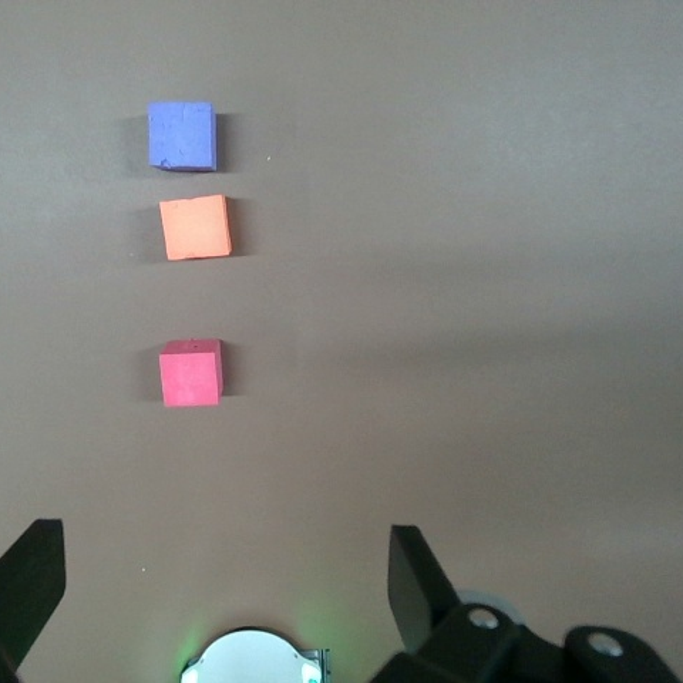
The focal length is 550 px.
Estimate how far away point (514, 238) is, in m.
0.610
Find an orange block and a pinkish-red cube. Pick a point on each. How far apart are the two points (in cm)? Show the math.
Orange block: at (197, 226), depth ≈ 55.1 cm
Pinkish-red cube: at (191, 376), depth ≈ 59.0 cm
Gap across the image ≈ 15.2 cm
Depth gap = 59.0 - 55.1 = 3.9 cm
Total distance = √(gap across the image² + depth gap²) = √(15.2² + 3.9²) = 15.7 cm
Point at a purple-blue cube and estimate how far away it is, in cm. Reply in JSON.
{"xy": [182, 135], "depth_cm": 53.1}
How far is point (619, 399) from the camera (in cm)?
65.4
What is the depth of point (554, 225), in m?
0.606
